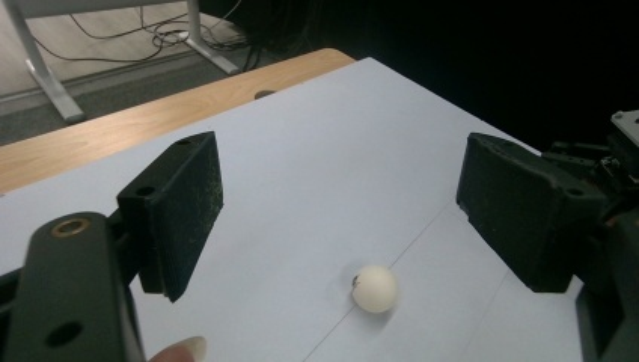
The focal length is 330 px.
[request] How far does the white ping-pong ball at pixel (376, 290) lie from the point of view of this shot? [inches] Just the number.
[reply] 10.6
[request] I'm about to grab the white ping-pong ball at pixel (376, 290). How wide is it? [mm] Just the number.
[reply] 36
